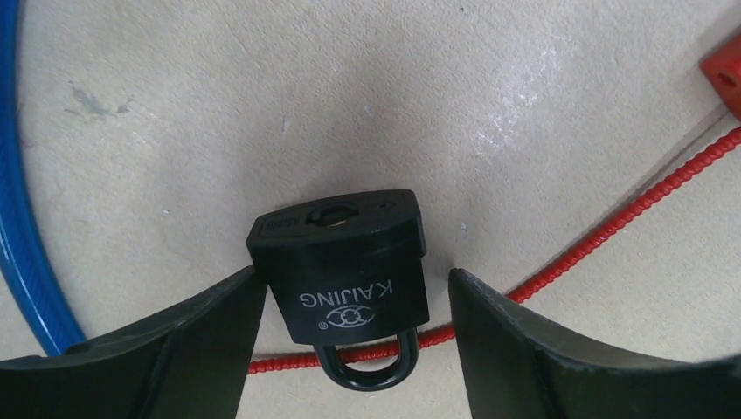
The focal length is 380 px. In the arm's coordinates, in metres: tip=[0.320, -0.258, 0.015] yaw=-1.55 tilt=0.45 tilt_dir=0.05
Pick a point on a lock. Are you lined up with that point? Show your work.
Lock: at (338, 249)
Going straight down, the gripper lands at: (356, 274)
Offset right in the picture ~ -0.004 m
Offset up in the picture ~ 0.025 m
Picture right, in the arm's axes = (cos(yaw), sin(yaw)) = (cos(-1.55), sin(-1.55)) = (0.021, -1.000)
Picture up, in the arm's axes = (-sin(yaw), cos(yaw)) = (1.000, 0.021)
Move = offset right * picture right + offset up * picture up = -0.004 * (0.021, -1.000) + 0.025 * (1.000, 0.021) = (0.025, 0.005) m
Goal = tip + move = (0.320, -0.258) + (0.025, 0.005) = (0.345, -0.253) m
Distance to move = sqrt(0.025**2 + 0.005**2) = 0.025 m
Lined up (within 0.02 m)? 0.025 >= 0.02, so no
